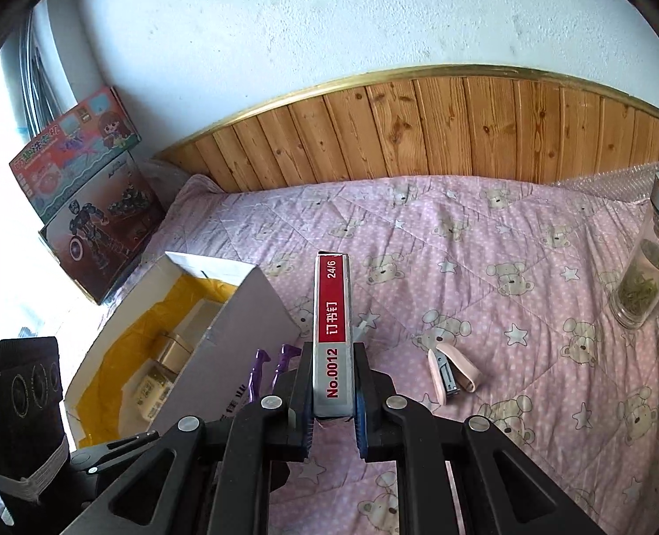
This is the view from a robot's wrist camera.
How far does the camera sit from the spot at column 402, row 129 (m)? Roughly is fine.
Approximately 0.46 m

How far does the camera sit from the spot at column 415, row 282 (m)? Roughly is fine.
Approximately 0.34 m

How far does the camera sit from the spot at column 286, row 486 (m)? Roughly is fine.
Approximately 0.20 m

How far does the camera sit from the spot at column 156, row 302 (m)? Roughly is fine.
Approximately 0.36 m

